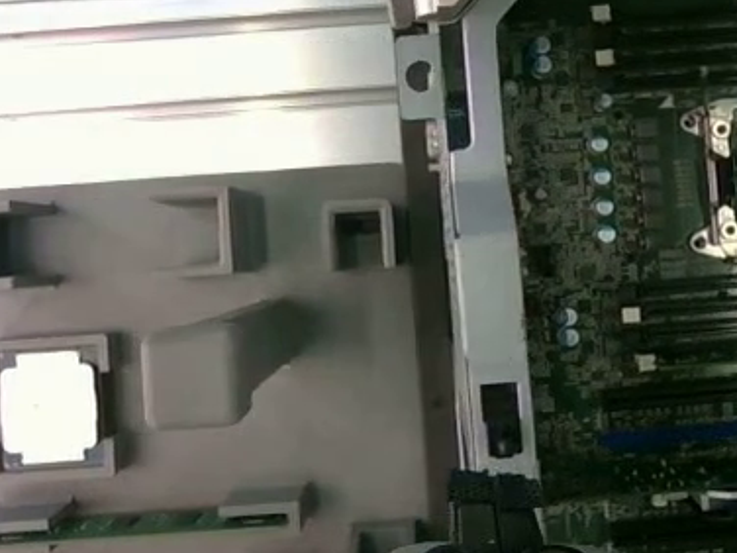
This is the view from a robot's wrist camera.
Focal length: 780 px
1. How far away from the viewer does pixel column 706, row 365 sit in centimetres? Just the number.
34.6
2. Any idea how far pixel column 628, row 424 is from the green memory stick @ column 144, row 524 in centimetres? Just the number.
22.5
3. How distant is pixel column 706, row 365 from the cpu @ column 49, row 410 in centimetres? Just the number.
29.9
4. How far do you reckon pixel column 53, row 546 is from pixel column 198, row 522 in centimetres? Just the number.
6.6
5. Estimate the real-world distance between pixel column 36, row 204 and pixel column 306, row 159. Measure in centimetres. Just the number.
12.4
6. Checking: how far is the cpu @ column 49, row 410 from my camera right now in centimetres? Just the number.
37.0
